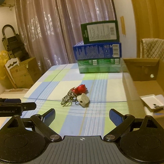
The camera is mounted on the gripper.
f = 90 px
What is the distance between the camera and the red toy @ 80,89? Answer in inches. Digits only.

16.7

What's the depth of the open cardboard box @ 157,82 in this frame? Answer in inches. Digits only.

15.5

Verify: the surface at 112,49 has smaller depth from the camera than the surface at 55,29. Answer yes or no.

Yes

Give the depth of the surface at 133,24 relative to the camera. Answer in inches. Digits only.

23.0

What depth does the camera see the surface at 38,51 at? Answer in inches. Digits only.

67.3

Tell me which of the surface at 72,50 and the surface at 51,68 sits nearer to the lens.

surface at 51,68

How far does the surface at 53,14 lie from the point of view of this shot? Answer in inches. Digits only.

49.9

